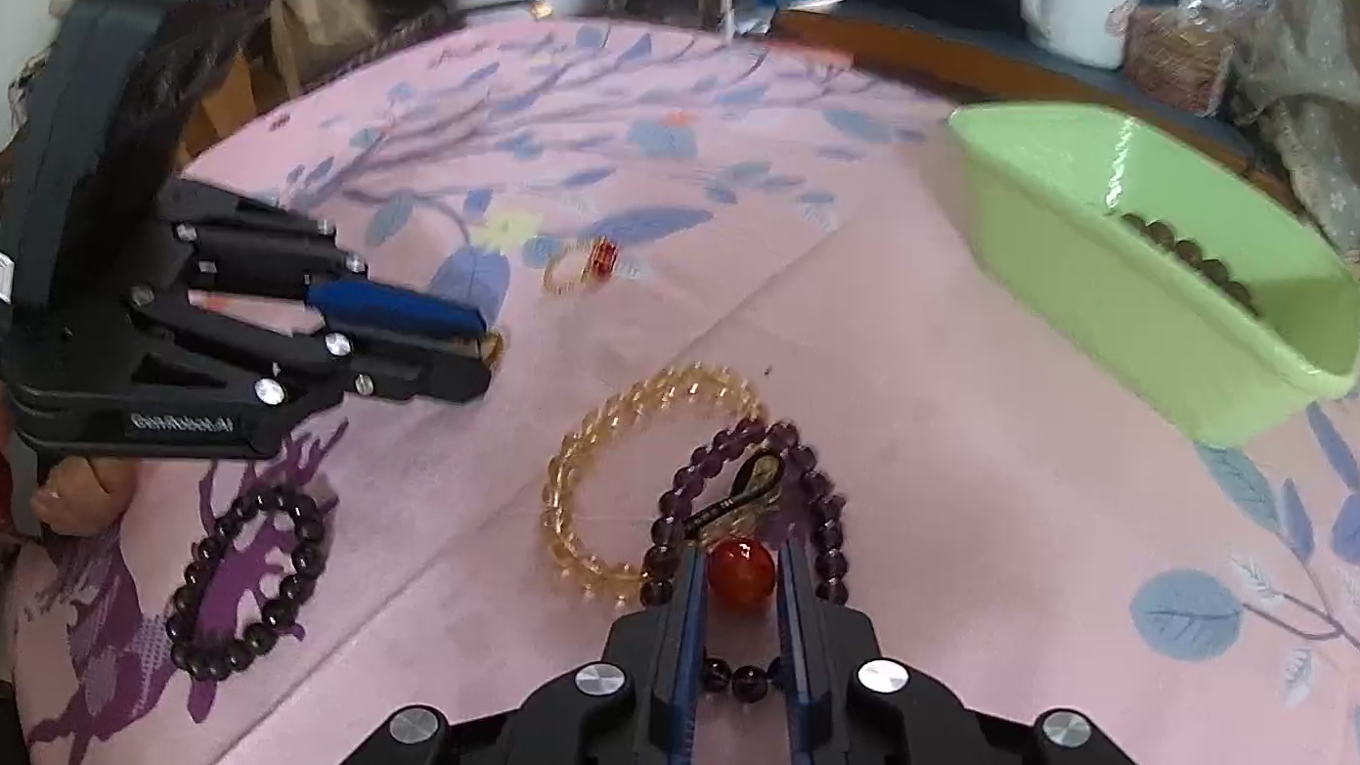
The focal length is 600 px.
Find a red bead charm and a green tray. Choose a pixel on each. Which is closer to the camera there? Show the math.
Red bead charm: at (741, 569), depth ≈ 12.5 cm
Green tray: at (1116, 155), depth ≈ 24.5 cm
Compare the depths: 12.5 < 24.5
Answer: red bead charm
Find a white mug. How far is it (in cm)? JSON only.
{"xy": [1077, 4], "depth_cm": 29.8}
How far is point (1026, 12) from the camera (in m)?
0.322
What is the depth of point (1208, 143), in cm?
26.7
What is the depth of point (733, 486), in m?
0.147
